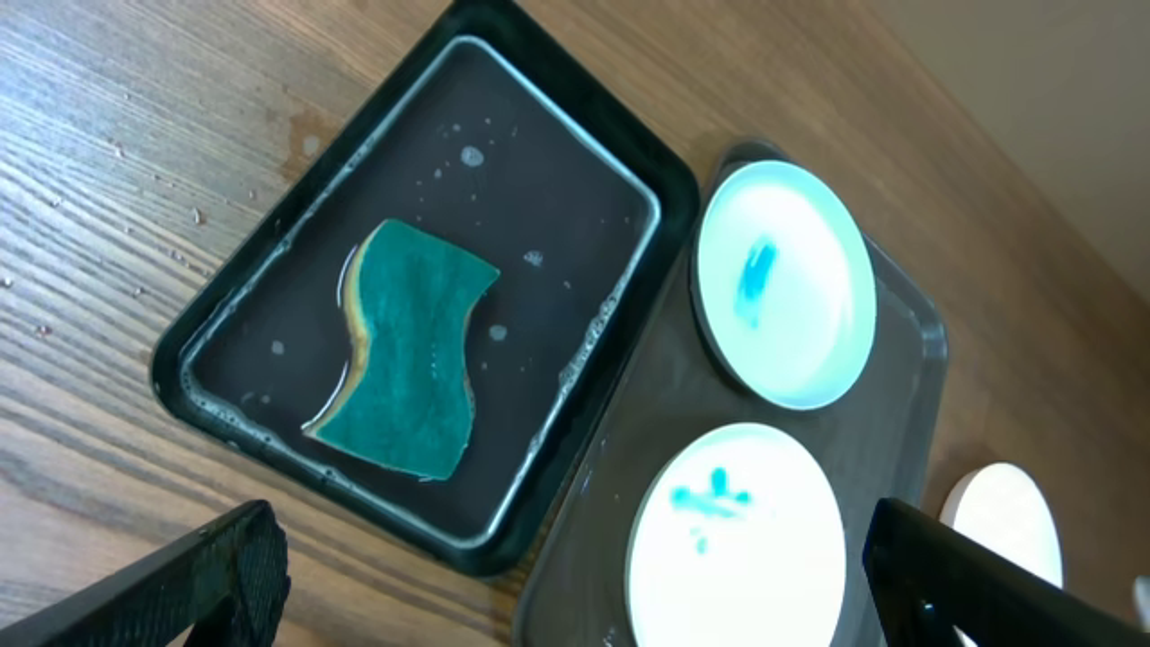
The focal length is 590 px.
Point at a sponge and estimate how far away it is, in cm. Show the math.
Location: (410, 351)
Edge pixels: (377, 464), (441, 239)
Size in the image = √((441 - 377)² + (464 - 239)²) = 234 px
Real size ≈ 11.2 cm
Depth = focal length × real size / size in the image = 590 × 11.2 / 234 = 28.2 cm
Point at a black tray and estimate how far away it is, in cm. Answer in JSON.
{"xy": [523, 164], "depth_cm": 34.8}
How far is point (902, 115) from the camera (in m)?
0.567
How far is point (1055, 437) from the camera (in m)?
0.627
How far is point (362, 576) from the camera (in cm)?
28.5
